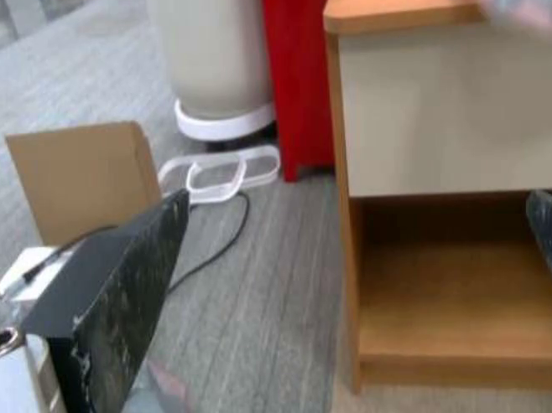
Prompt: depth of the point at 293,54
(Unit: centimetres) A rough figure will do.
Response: It's roughly 93 cm from the lens.

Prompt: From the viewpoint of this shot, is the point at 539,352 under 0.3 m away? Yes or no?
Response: No

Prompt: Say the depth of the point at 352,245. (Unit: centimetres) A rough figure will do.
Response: Roughly 52 cm.

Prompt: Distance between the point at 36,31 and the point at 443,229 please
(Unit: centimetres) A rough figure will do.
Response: They're about 294 cm apart.

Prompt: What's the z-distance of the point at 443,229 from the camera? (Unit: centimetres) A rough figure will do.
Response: The depth is 73 cm.

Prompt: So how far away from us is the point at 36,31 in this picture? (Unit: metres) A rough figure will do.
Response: Roughly 2.82 m from the viewpoint.

